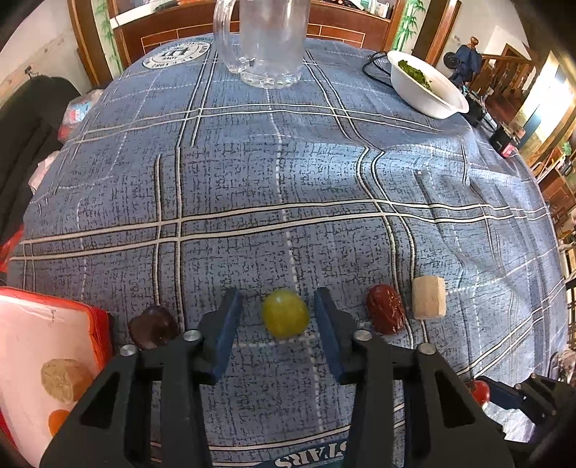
The depth of the blue plaid tablecloth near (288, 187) is 0.160m.
The width across the round green grape works out to 0.025m.
The round green grape sits 0.106m from the camera.
